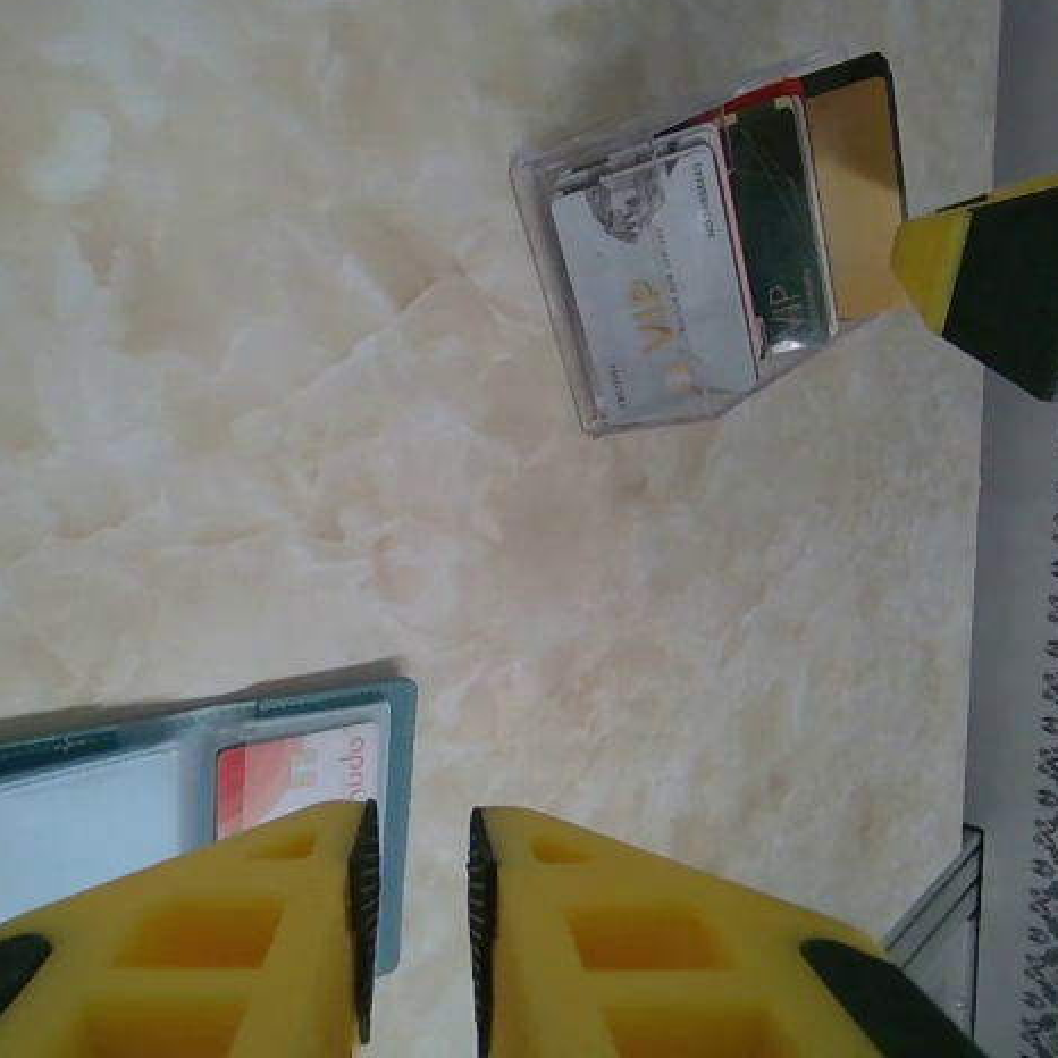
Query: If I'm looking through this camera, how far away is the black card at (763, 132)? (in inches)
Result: It's about 11.7 inches away.
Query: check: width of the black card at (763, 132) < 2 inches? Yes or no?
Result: Yes.
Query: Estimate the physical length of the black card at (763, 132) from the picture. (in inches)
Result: Best guess, 3.3 inches.
